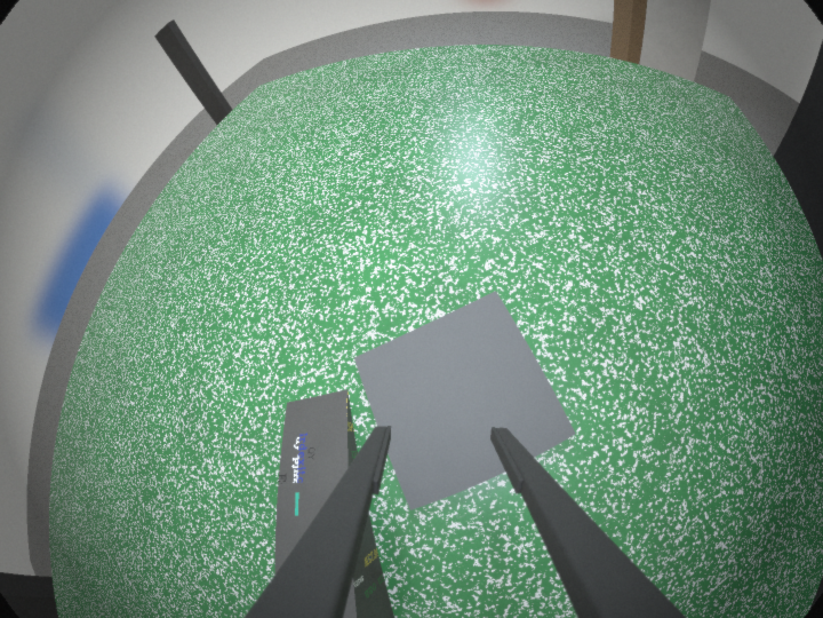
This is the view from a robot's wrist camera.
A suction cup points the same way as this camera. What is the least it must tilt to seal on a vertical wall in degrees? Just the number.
61
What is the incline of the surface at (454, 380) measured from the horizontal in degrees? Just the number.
0
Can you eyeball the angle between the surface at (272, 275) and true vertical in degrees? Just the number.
90
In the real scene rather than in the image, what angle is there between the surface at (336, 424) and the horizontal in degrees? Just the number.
19
